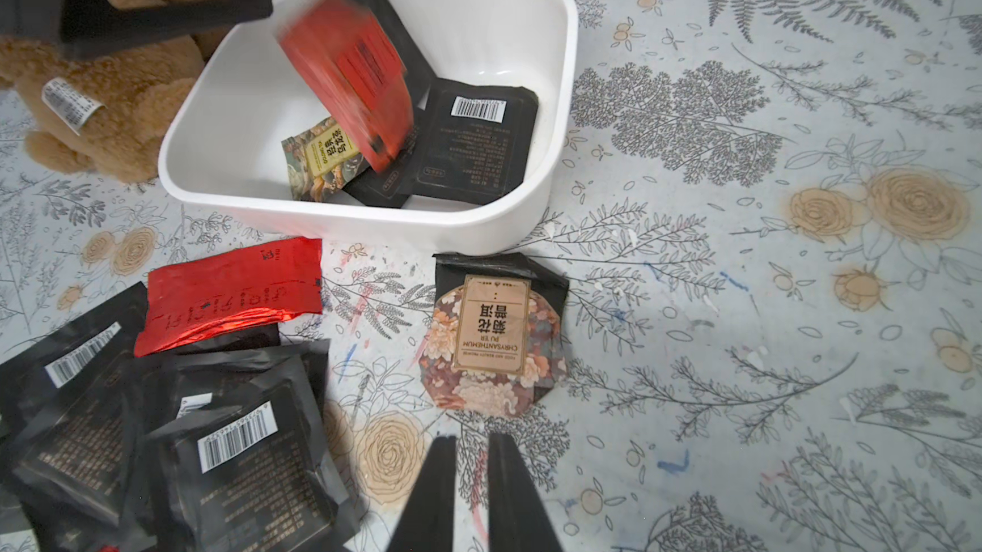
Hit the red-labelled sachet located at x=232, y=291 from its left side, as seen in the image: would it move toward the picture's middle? yes
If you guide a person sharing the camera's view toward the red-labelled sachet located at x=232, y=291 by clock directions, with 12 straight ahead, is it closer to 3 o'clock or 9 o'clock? 9 o'clock
